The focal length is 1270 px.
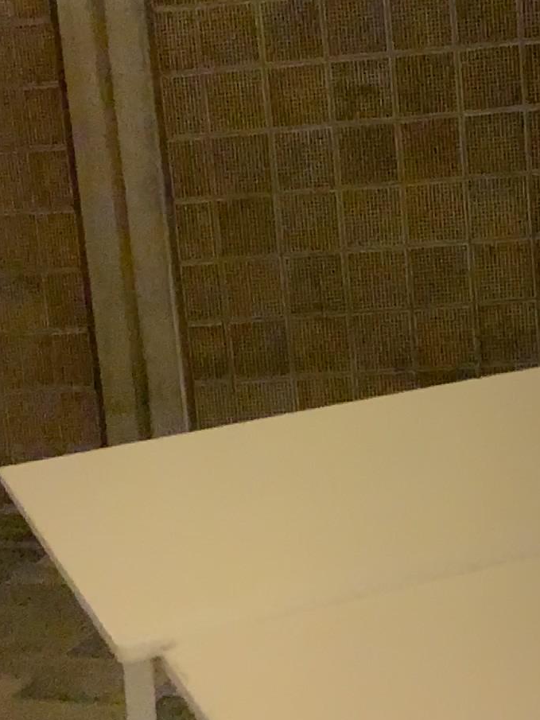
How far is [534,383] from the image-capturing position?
1500 mm

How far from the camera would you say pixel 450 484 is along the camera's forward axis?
44.9 inches

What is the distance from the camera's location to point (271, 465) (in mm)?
1285

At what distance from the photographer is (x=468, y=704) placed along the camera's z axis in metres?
0.71

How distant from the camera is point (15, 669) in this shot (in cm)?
389

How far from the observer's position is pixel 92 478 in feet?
4.31

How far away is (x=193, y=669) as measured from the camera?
0.82m

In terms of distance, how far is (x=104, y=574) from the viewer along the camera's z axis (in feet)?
3.27
